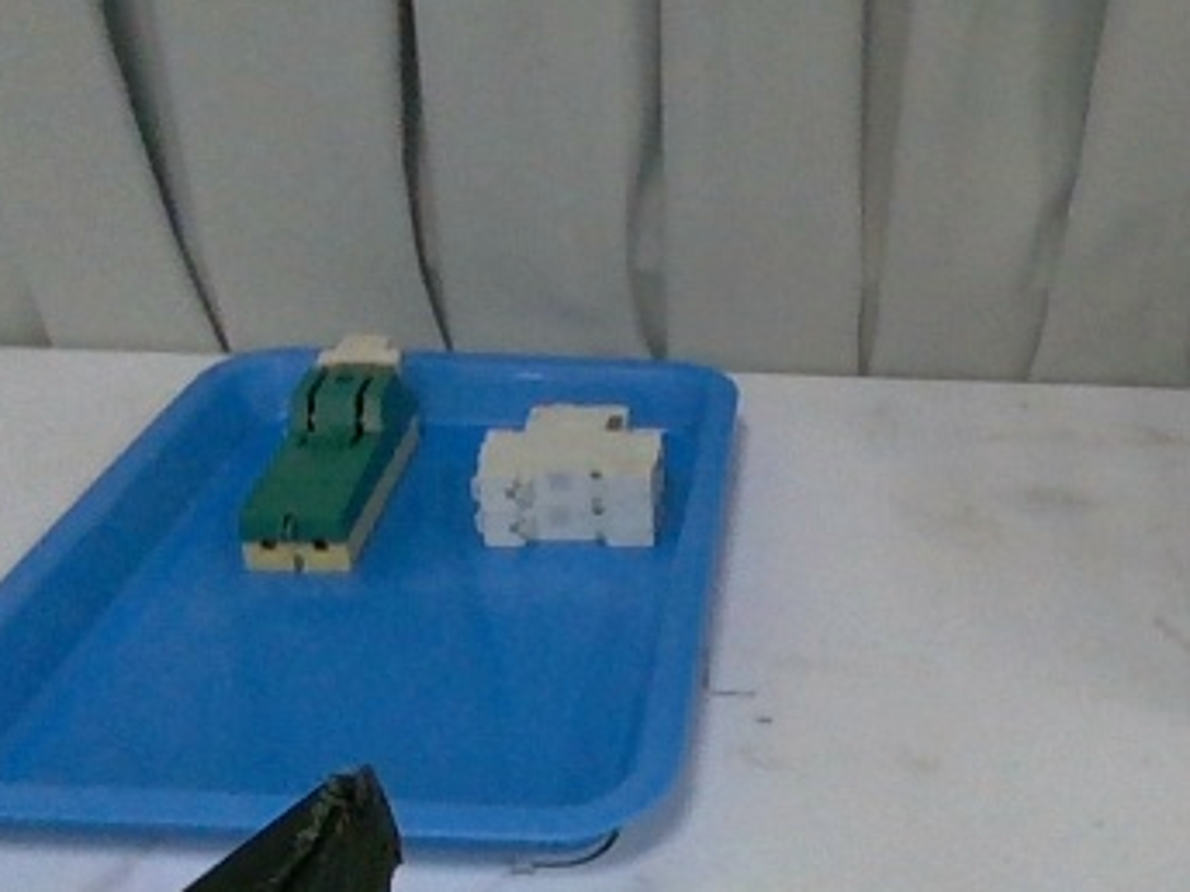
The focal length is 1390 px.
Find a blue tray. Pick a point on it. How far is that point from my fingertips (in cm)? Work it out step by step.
Where the fingertips would meet: at (926, 789), depth ≈ 10.2 cm
Blue tray: at (140, 682), depth ≈ 50.9 cm
Ahead = object depth - fingertip depth = 50.9 - 10.2 = 40.7 cm
Right of the fingertips ≈ -25.5 cm
Down from the fingertips ≈ 4.7 cm
Distance = sqrt(ahead^2 + right^2 + down^2) = sqrt(40.7^2 + (-25.5)^2 + 4.7^2) = 48.3 cm
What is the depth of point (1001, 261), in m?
0.69
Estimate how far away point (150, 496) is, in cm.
57.9
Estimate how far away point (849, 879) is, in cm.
43.8
